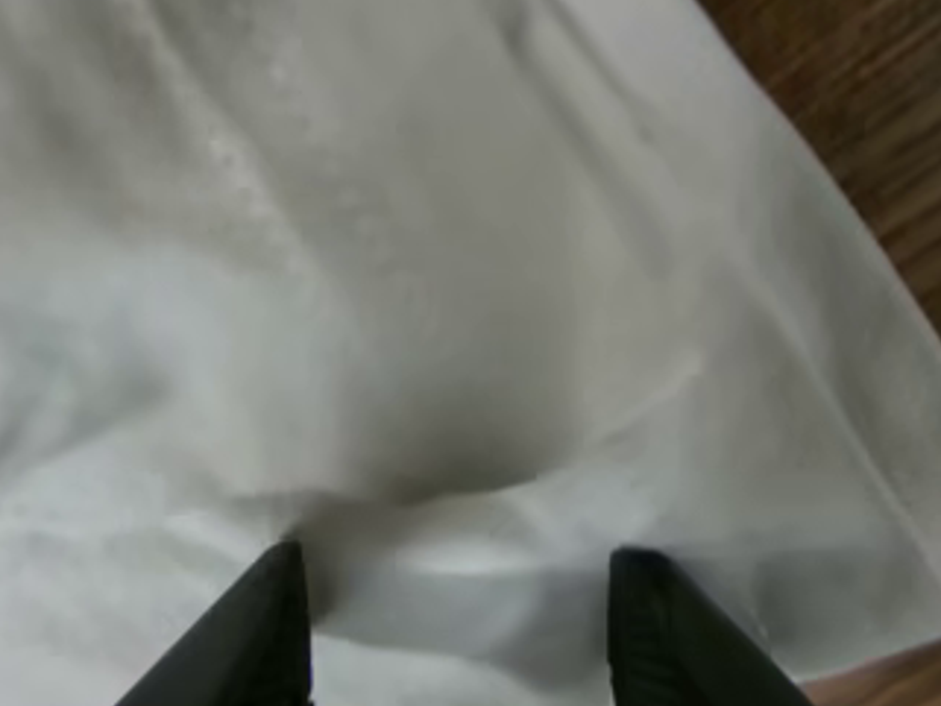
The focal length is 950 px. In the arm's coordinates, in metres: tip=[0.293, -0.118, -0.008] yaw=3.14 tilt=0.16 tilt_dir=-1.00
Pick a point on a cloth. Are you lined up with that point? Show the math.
Cloth: pixel (192, 191)
Going straight down, the gripper lands at: (481, 572)
Error right in the picture ≈ -0.028 m
Error up in the picture ≈ 0.040 m
Picture right, in the arm's axes = (cos(yaw), sin(yaw)) = (cos(3.14), sin(3.14)) = (-1.000, 0.002)
Picture up, in the arm's axes = (-sin(yaw), cos(yaw)) = (-0.002, -1.000)
Move = error right × picture right + error up × picture up = -0.028 × (-1.000, 0.002) + 0.040 × (-0.002, -1.000) = (0.028, -0.040) m
New position = tip + move = (0.293, -0.118) + (0.028, -0.040) = (0.321, -0.158) m
Distance to move = √(0.028² + (-0.040)²) = 0.049 m
Lined up (within 0.02 m)? 0.049 ≥ 0.02, so no
